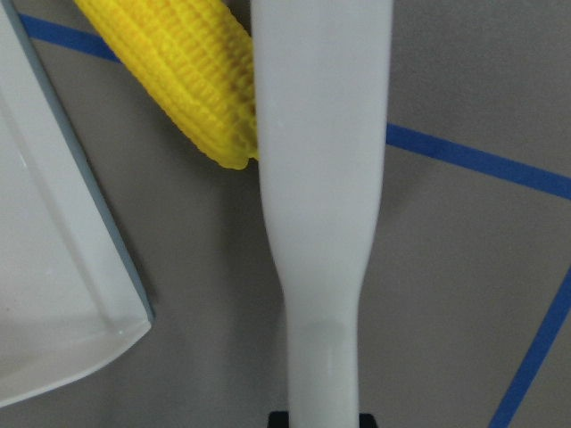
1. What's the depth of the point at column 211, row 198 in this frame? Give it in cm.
22.2
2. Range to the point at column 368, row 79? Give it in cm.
11.0
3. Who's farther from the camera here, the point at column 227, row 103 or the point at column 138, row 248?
point at column 138, row 248
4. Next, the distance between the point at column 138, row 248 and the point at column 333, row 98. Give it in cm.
16.5
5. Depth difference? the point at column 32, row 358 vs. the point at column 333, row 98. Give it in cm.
14.7
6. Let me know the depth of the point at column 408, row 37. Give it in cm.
19.3
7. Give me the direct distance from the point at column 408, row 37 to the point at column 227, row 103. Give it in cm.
9.3
